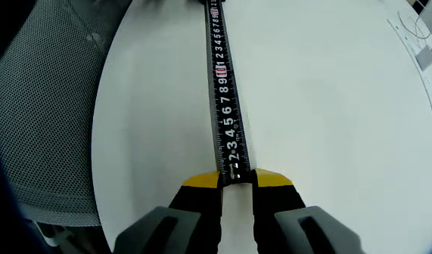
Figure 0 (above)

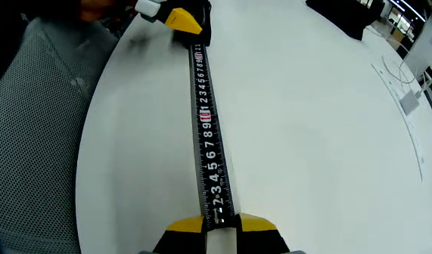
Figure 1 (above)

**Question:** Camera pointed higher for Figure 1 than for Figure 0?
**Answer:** yes

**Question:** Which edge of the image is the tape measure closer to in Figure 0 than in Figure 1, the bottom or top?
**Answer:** top

